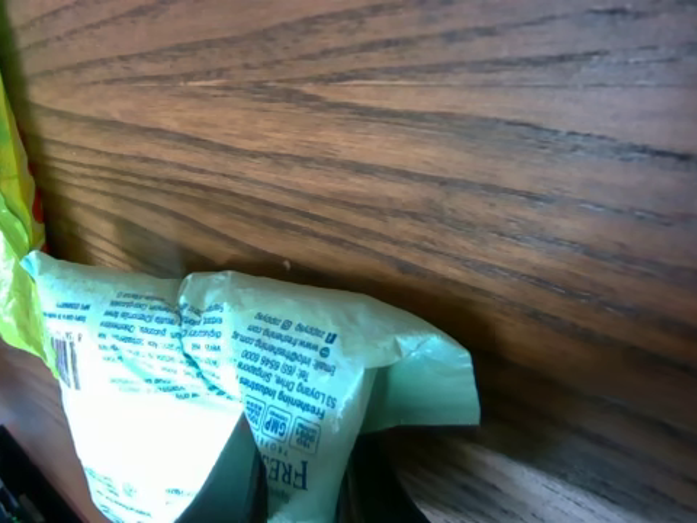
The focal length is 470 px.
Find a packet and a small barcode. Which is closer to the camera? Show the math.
Packet: pixel (196, 349), depth ≈ 8.9 cm
Small barcode: pixel (67, 365), depth ≈ 11.0 cm
Compare the depths: 8.9 < 11.0
Closer: packet
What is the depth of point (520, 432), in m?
0.08
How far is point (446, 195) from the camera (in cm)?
7.2
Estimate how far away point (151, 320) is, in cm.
9.7
